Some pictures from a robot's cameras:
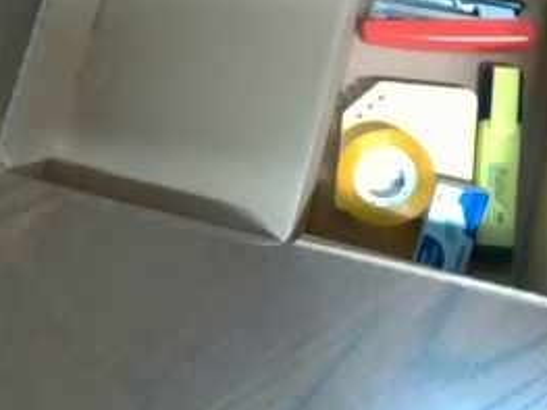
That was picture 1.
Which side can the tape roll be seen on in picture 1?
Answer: right
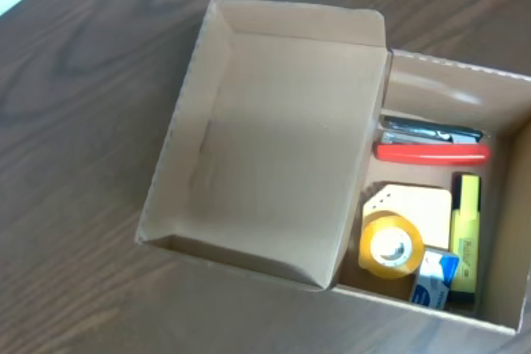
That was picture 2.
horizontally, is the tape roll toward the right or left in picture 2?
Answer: right
